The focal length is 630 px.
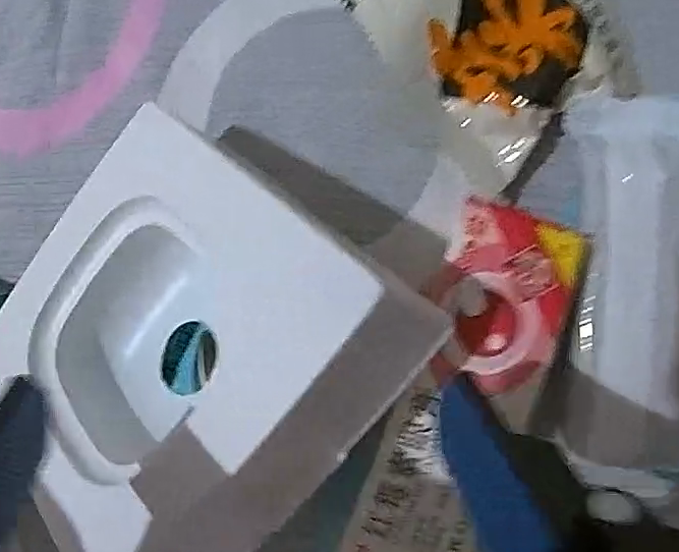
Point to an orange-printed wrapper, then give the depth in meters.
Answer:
[501, 29], 0.162 meters

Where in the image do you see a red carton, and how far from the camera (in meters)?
[507, 311], 0.147 meters

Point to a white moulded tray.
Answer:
(204, 343)

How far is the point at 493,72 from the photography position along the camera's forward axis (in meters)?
0.16

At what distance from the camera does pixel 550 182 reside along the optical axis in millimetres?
168

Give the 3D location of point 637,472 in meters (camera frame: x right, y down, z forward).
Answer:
(0.087, 0.057, 0.161)

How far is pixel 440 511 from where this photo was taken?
5.81 inches

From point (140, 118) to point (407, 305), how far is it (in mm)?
92

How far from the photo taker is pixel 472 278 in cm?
14.8

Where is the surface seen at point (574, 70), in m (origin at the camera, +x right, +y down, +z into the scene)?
(0.064, -0.053, 0.153)

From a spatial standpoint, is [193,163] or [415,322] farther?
[193,163]

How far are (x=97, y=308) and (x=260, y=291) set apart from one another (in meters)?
0.07

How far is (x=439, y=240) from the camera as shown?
17.3 centimetres

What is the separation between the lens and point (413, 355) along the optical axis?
122mm

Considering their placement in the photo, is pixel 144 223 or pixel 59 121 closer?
pixel 144 223

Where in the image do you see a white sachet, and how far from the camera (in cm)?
[641, 264], 15.0 cm

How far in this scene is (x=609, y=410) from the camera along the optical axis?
15.1 cm

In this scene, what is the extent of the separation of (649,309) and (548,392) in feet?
0.12

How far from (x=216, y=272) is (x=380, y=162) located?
69 millimetres

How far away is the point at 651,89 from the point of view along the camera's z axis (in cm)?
16.3

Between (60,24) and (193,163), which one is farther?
(60,24)
